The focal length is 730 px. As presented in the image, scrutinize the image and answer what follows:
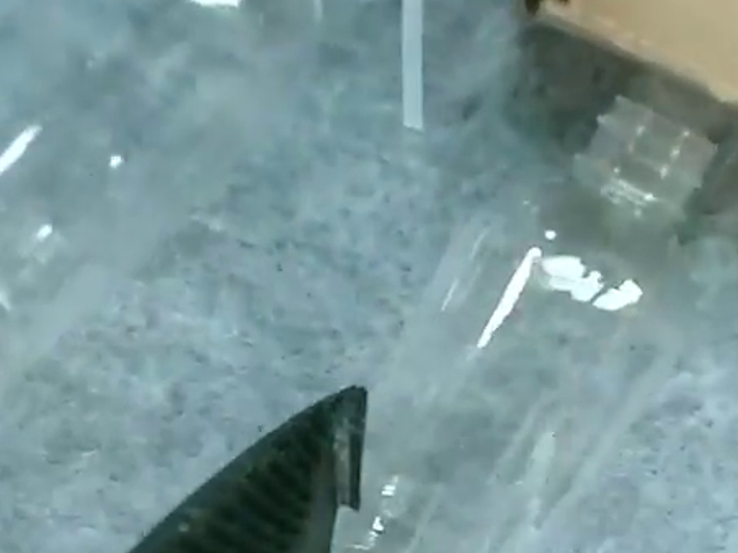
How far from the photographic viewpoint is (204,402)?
15.8cm

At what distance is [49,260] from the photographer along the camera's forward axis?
0.154 meters

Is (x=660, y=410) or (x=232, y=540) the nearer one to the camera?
(x=232, y=540)

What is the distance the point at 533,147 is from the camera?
131 mm

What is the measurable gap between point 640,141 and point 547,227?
2.2cm

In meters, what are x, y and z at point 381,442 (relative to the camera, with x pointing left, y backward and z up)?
(-0.003, -0.154, -0.035)

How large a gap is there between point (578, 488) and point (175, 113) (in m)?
0.109

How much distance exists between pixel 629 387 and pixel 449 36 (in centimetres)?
7.5

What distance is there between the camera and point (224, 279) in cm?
14.9

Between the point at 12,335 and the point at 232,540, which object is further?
the point at 12,335

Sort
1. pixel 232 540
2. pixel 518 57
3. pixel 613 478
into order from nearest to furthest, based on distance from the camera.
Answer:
pixel 232 540 → pixel 518 57 → pixel 613 478

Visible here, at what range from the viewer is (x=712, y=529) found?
0.147 meters

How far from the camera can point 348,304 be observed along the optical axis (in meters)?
0.146

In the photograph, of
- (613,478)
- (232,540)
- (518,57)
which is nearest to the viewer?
(232,540)

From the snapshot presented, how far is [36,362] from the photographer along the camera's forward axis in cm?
16.2

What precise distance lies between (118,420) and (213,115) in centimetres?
6.9

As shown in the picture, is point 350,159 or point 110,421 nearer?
point 350,159

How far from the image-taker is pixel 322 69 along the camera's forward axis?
5.25 inches

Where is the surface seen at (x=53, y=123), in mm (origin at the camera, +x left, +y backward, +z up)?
(59, -145, 29)

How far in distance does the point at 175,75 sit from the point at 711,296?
107 mm

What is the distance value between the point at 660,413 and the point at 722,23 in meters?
0.073

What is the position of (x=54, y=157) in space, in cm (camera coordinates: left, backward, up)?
(6.0, -14.7, 2.3)

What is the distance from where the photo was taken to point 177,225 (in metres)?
0.147
